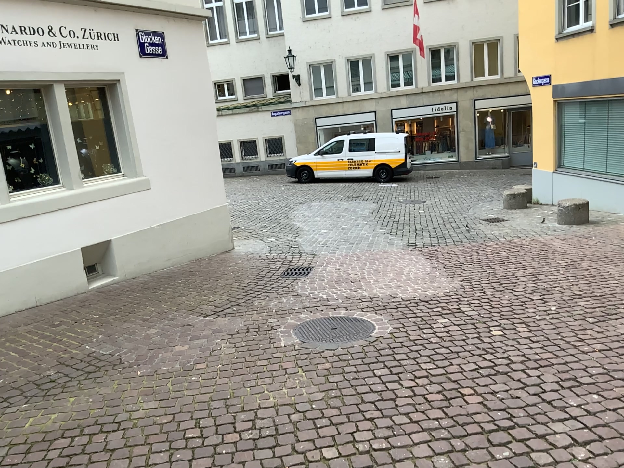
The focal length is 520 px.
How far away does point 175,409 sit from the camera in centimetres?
323

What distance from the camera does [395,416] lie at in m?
2.92

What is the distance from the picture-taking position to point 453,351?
3805mm

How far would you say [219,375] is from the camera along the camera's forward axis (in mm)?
3703

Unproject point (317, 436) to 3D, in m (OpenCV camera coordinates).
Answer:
(0.06, 1.09, 2.78)

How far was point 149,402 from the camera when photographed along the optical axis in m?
3.36

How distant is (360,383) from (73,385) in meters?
2.07

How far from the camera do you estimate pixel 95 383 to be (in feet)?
12.3

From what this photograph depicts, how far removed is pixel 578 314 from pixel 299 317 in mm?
2412

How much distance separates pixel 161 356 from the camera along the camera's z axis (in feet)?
13.7

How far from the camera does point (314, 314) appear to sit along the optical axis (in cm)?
493

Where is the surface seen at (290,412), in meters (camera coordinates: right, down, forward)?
(-0.10, 1.06, 3.08)

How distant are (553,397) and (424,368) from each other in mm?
834

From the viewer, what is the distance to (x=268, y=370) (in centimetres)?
372

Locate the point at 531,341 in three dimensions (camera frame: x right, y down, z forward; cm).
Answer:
(168, 80, 386)

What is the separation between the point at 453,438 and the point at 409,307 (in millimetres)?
2333
